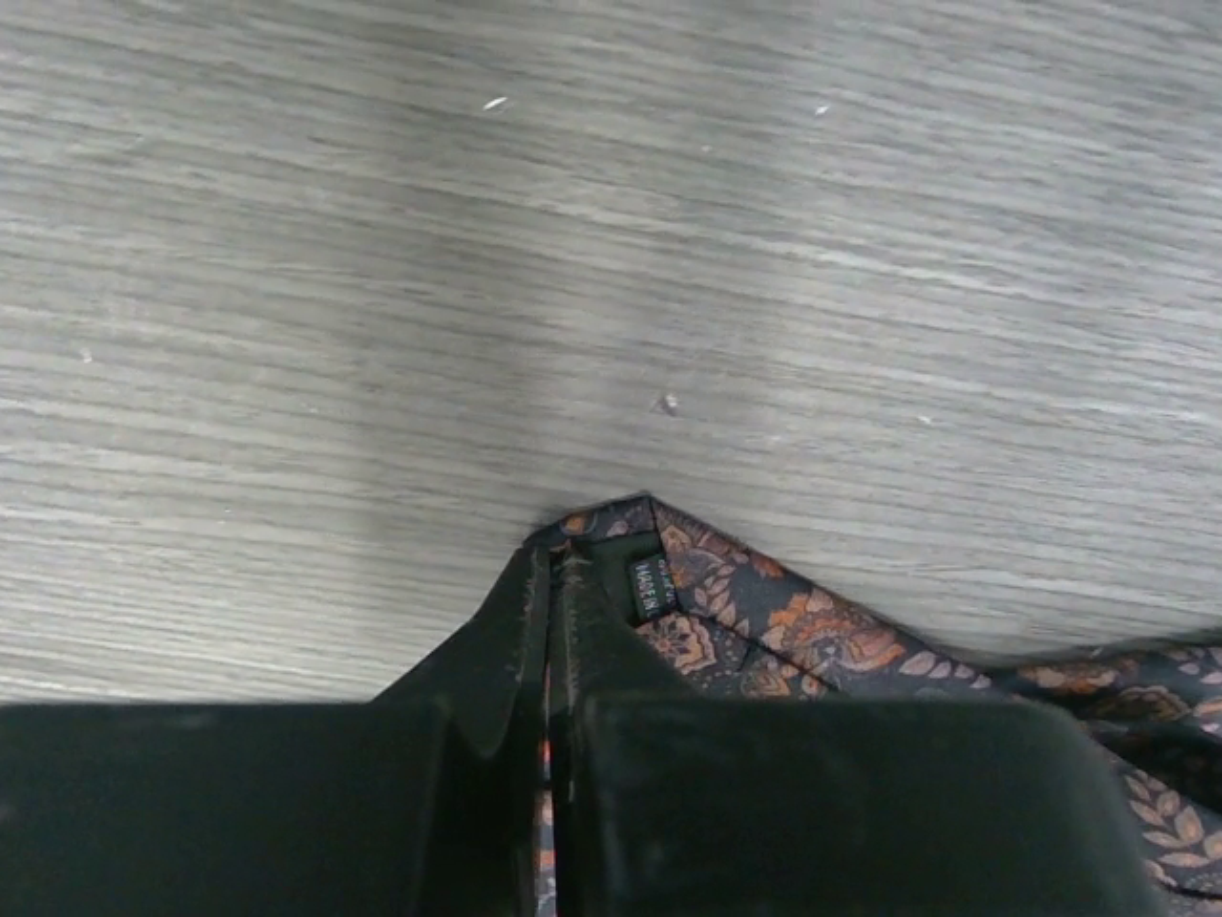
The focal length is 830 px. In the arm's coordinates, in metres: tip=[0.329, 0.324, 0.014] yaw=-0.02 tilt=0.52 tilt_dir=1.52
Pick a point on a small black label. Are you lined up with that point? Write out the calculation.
Small black label: at (648, 574)
Spot straight below the gripper: (546, 564)
Gap right in the image ≈ 0.019 m
Gap up in the image ≈ -0.001 m
Image right, in the arm's axes = (cos(yaw), sin(yaw)) = (cos(-0.02), sin(-0.02)) = (1.000, -0.020)
Image up, in the arm's axes = (-sin(yaw), cos(yaw)) = (0.020, 1.000)
Move = gap right · image right + gap up · image up = 0.019 · (1.000, -0.020) + (-0.001) · (0.020, 1.000) = (0.019, -0.001) m
Target = tip + move = (0.329, 0.324) + (0.019, -0.001) = (0.348, 0.323) m
Length of the move = √(0.019² + (-0.001)²) = 0.019 m
Lined up (within 0.02 m)? 0.019 < 0.02, so yes
